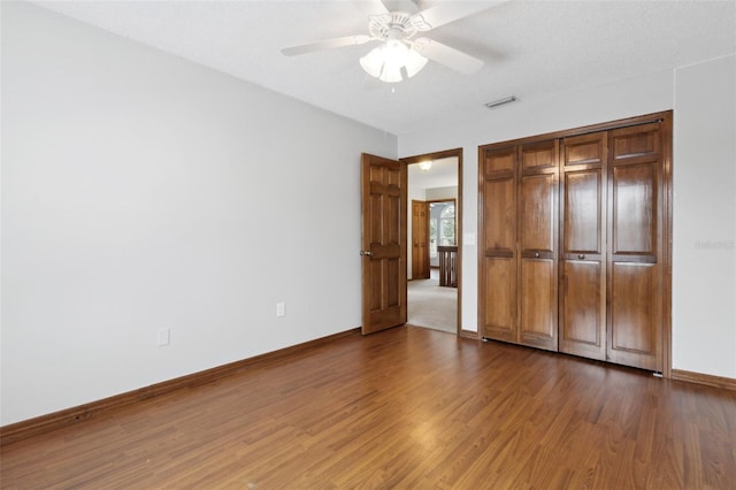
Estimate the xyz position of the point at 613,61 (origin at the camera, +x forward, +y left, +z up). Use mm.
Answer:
(2744, -1937, 1447)

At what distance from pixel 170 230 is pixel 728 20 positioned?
4.05 metres

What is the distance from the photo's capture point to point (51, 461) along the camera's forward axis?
184 cm

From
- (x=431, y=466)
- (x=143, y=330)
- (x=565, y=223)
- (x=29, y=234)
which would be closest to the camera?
(x=431, y=466)

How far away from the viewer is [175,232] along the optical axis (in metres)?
2.69

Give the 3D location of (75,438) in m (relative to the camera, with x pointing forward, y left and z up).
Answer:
(2.04, 1.72, -1.14)

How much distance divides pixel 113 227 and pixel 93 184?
11.7 inches

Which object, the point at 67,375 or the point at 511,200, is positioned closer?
the point at 67,375

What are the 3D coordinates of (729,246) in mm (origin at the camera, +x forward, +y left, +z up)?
(2656, -2762, -13)

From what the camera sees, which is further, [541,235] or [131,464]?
[541,235]

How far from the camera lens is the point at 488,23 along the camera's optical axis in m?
2.24

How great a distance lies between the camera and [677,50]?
257 centimetres

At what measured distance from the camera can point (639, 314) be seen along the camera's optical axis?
9.96 ft

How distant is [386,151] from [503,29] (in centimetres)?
241

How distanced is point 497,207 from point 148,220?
3.31 meters

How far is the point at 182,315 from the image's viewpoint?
108 inches

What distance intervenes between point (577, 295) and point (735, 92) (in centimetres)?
194

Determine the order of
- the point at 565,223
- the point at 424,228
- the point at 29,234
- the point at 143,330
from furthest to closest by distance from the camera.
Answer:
the point at 424,228
the point at 565,223
the point at 143,330
the point at 29,234

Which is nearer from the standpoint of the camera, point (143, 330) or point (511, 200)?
point (143, 330)

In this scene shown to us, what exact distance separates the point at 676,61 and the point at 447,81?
176cm

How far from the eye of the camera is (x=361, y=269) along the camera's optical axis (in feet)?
13.9

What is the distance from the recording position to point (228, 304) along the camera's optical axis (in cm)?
301

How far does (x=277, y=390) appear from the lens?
267cm
